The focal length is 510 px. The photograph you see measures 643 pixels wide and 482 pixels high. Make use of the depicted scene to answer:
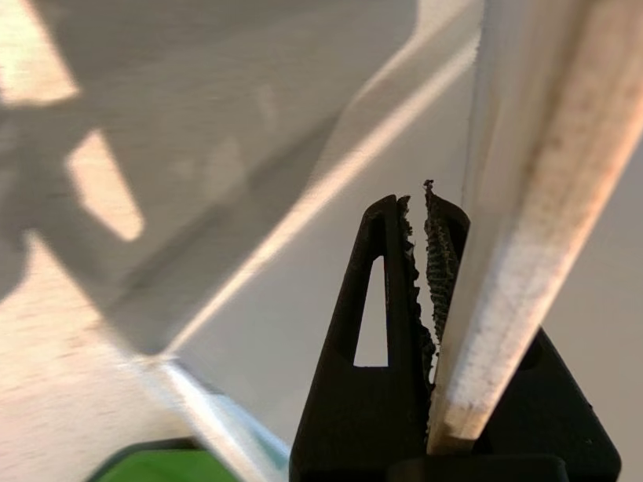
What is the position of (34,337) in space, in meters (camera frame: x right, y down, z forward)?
(-0.127, 0.043, 0.238)

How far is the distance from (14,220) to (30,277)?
2.9 cm

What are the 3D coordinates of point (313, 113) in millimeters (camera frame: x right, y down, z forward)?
(-5, -79, 312)

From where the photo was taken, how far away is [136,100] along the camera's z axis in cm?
22.3

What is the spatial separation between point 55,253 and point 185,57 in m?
0.103

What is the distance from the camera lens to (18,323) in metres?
0.230

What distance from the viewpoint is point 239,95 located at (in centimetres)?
26.3

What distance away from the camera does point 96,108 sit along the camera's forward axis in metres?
0.211

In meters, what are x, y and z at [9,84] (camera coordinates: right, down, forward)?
(-0.108, -0.055, 0.184)

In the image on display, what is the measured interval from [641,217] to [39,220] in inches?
13.87

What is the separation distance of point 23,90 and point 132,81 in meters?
0.042

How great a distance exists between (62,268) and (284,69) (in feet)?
0.490

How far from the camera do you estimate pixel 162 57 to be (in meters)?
0.223

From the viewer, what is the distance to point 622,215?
33.0cm

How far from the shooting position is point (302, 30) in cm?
27.7

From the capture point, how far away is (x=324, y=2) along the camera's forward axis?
0.926 ft

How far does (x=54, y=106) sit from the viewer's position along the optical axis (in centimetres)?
20.2

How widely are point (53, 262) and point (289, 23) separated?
16.3 centimetres
